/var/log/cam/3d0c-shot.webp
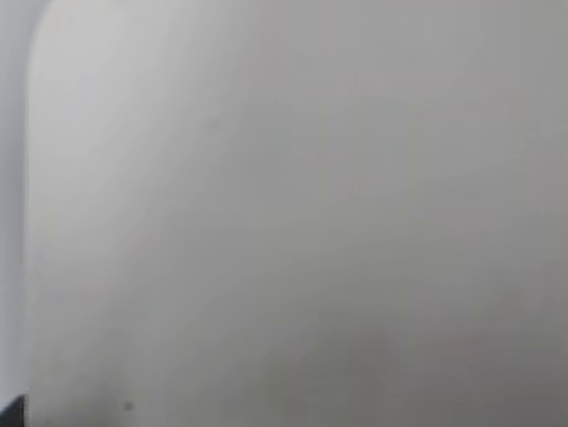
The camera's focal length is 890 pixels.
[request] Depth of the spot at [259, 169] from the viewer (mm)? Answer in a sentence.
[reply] The spot at [259, 169] sits about 92 mm away.
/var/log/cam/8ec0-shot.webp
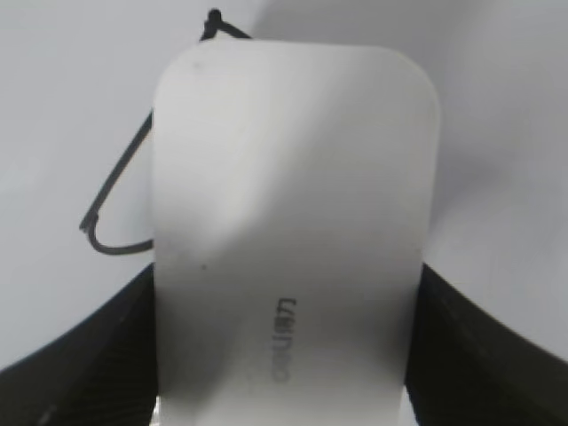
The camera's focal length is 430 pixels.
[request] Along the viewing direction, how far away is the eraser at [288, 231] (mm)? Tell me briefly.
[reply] Estimated at 94 mm.
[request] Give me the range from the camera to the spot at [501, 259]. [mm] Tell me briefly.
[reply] Looks like 162 mm.
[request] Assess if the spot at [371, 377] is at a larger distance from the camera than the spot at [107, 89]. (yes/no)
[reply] no
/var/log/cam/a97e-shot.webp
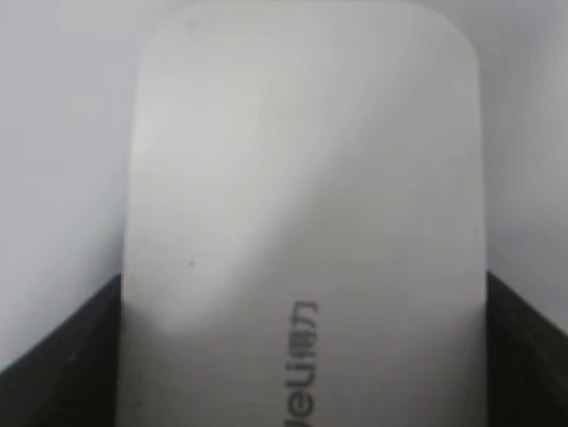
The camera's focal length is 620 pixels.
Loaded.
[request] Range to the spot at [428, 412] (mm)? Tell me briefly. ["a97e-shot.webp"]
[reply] Approximately 99 mm.
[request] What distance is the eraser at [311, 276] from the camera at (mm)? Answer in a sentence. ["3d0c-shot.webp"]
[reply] Its depth is about 93 mm.
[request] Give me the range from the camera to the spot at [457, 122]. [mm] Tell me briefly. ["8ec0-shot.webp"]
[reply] Approximately 158 mm.
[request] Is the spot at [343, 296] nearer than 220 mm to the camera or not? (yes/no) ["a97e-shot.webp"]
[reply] yes
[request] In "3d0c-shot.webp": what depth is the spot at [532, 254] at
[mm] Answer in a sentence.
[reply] Its depth is about 93 mm.
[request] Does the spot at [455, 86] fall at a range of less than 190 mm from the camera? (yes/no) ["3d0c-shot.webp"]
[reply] yes
